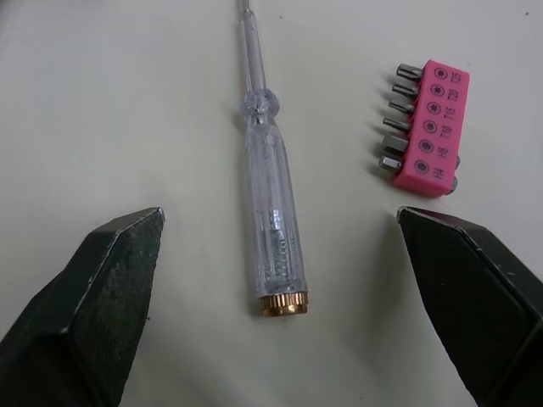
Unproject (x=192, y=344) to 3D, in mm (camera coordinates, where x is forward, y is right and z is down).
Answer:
(98, -23, 42)

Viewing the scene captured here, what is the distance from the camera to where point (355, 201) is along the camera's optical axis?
0.382 feet

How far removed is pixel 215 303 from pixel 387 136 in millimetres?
79

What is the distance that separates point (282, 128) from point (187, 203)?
0.044 meters

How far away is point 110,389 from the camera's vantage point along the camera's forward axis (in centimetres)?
6.4

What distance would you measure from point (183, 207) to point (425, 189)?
81 millimetres

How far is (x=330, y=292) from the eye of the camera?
0.105 meters

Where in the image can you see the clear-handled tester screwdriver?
(265, 162)

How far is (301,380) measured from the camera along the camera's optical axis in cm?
9.6

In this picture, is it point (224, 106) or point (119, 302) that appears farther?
point (224, 106)

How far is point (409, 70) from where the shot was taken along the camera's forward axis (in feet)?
0.410

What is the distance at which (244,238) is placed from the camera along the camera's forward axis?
0.109 metres

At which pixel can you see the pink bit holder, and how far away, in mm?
[424, 127], 113 mm

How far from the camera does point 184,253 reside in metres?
0.107

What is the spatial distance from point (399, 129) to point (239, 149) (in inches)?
2.30

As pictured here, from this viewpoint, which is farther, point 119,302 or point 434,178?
point 434,178

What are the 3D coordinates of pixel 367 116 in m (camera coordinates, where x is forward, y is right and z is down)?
(0.129, 0.037, -0.034)

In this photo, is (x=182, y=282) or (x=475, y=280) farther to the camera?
(x=182, y=282)

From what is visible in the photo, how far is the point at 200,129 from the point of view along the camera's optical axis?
0.124 meters
